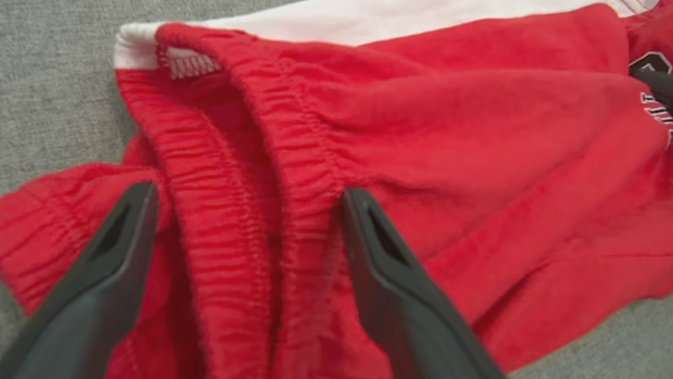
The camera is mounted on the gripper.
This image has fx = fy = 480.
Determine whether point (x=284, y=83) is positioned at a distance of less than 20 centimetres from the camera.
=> Yes
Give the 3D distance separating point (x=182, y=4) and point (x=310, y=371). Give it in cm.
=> About 11.9 centimetres
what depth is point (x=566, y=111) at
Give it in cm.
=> About 18.7 centimetres
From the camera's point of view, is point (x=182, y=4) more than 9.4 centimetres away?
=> Yes
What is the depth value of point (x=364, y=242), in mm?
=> About 94 millimetres
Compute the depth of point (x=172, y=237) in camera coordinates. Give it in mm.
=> About 111 millimetres
